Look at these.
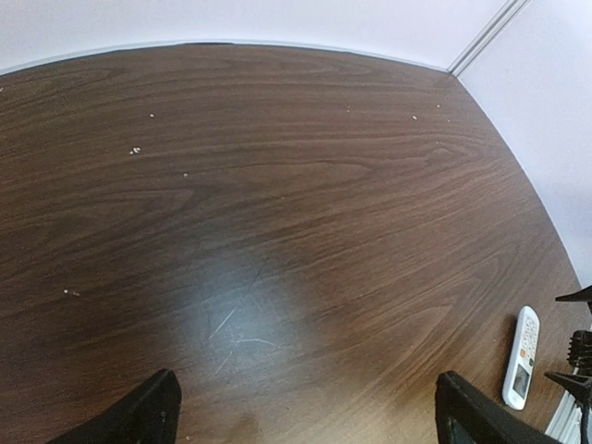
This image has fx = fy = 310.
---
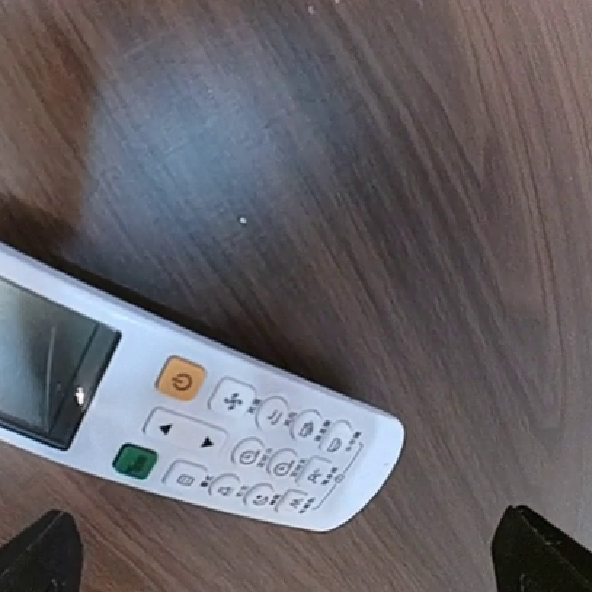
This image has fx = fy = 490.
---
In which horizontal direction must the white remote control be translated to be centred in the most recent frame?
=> right
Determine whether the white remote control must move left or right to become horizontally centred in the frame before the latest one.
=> left
